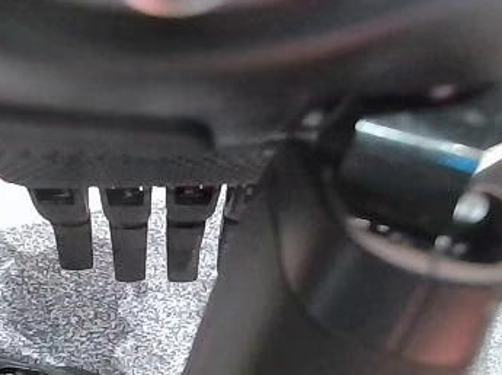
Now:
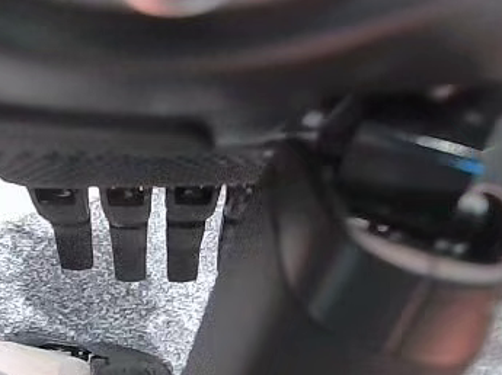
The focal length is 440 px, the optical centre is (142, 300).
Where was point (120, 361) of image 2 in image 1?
out of view
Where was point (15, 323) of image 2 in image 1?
out of view
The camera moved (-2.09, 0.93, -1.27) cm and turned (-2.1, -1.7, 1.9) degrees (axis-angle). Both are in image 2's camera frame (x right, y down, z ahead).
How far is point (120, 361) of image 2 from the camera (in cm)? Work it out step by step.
Same point in image 1: out of view, so can't triangulate
Depth by eye ≈ 46.7 cm
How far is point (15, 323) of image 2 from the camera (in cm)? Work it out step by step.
Same point in image 1: out of view, so can't triangulate
Depth by eye ≈ 47.8 cm
